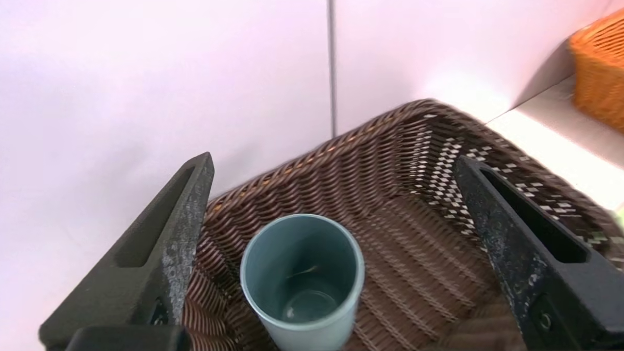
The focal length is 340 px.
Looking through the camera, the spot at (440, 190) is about 33.1 cm away.
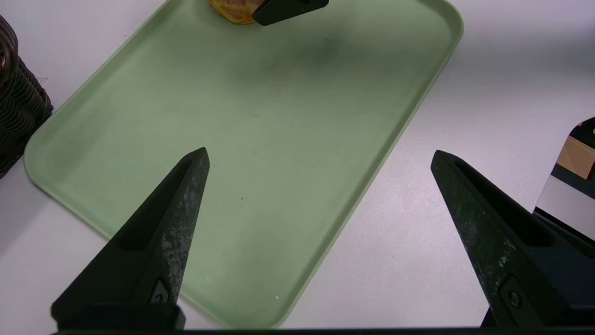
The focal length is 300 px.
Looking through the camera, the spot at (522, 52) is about 31.6 cm away.
